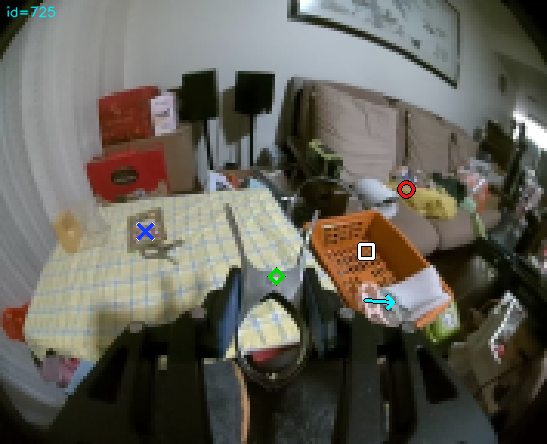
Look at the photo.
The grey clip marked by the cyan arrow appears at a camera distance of 35 centimetres.
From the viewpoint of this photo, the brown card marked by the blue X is 38 centimetres away.
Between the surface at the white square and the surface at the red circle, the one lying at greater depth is the surface at the red circle.
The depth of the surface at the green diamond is 11 centimetres.
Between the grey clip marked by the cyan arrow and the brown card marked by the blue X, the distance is 53 centimetres.
